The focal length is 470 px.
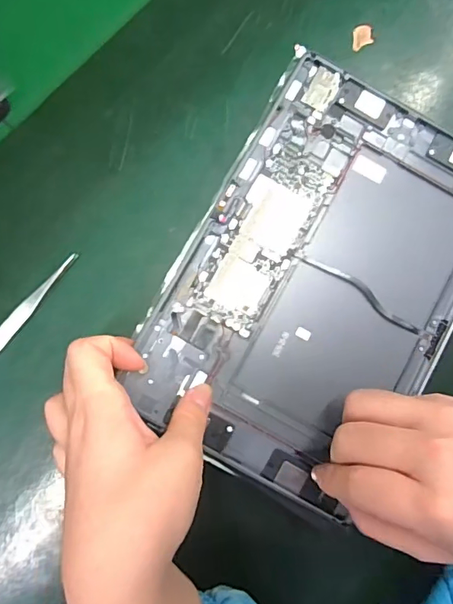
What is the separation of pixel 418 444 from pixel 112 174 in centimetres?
24.0

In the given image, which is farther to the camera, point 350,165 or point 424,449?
point 350,165

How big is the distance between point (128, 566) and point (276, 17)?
34.2 centimetres

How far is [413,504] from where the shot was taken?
0.662ft

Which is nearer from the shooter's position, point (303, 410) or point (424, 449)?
point (424, 449)

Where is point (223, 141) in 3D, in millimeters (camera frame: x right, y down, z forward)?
(-2, -109, 317)

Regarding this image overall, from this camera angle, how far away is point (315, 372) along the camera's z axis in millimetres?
288

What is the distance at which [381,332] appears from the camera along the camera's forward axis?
0.960 ft

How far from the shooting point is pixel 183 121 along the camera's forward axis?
0.315 meters

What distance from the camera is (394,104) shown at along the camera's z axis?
0.985ft

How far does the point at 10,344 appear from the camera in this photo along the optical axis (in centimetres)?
29.7

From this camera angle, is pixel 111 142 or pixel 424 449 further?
pixel 111 142

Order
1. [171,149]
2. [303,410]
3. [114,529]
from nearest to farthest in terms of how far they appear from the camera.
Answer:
[114,529] → [303,410] → [171,149]

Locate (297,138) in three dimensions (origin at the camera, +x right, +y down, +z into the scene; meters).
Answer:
(0.046, -0.105, 0.297)

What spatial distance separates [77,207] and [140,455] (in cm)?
16.7

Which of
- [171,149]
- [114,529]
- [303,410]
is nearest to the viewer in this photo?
[114,529]

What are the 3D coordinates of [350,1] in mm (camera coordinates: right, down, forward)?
(89, -217, 331)

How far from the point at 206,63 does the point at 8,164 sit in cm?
14.6

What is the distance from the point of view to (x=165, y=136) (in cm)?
31.4

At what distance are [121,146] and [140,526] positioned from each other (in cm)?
22.7

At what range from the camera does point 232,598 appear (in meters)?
0.248

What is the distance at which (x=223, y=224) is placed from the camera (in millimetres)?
289

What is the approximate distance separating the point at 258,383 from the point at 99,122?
0.649ft
